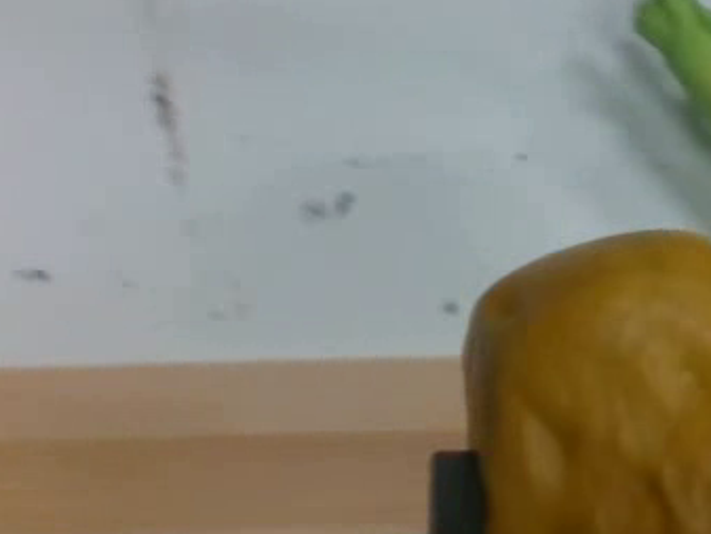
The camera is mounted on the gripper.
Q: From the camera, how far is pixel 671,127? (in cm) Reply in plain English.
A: The z-distance from the camera to pixel 671,127 is 36.3 centimeters.
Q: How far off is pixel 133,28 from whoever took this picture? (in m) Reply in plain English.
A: The camera is separated from pixel 133,28 by 0.397 meters.
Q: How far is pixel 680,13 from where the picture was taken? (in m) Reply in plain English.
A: The estimated depth of pixel 680,13 from the camera is 0.340 meters.
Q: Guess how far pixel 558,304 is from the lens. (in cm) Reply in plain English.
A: Pixel 558,304 lies at roughly 16.1 centimeters from the camera.
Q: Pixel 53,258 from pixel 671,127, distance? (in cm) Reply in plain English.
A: From pixel 53,258 to pixel 671,127 it is 18.1 centimeters.
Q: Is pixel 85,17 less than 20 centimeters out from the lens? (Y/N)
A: N
